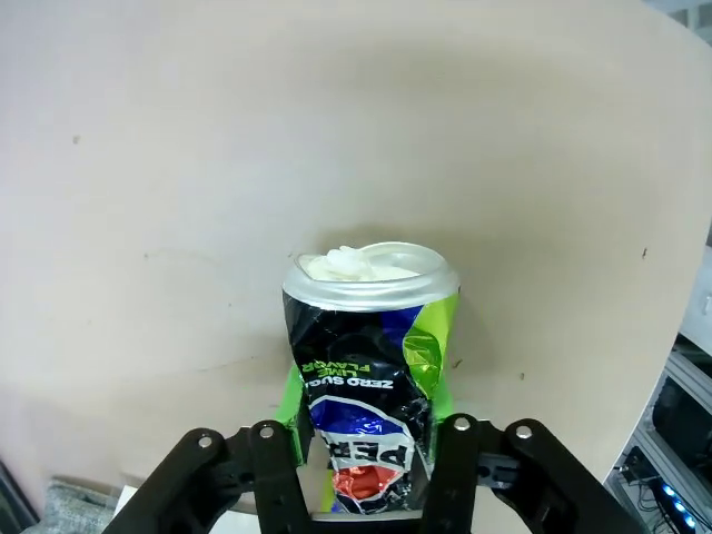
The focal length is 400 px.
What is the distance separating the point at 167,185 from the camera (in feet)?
0.49

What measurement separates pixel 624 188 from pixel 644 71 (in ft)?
0.18

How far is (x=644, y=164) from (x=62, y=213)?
10.50 inches

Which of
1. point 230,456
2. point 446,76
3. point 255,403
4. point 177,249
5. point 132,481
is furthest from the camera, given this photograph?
point 132,481

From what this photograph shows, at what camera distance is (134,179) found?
0.15 meters

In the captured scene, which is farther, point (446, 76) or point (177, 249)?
point (177, 249)

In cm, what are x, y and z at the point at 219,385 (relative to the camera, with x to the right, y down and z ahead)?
(-6.4, 5.2, 17.8)

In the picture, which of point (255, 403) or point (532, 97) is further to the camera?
point (255, 403)

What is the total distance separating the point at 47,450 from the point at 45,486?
0.184ft

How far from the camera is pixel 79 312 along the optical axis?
0.17m

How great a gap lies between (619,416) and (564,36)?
19.8 centimetres

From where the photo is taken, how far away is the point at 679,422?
90.1 centimetres

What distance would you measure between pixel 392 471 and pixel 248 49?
0.530ft

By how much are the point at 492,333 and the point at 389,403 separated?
2.84 inches

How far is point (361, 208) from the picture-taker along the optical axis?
0.15 meters

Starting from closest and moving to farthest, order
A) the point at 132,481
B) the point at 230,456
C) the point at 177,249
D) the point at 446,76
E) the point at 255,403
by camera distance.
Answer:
the point at 230,456
the point at 446,76
the point at 177,249
the point at 255,403
the point at 132,481

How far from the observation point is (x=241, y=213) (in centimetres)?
15.2

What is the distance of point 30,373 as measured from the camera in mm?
181

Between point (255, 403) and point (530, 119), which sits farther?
point (255, 403)

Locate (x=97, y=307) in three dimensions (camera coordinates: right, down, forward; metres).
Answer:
(-0.125, 0.016, 0.166)

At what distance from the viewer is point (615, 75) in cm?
13.2

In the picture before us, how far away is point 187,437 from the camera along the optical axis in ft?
0.32

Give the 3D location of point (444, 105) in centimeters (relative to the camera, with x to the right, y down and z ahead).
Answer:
(3.3, -6.3, 13.9)
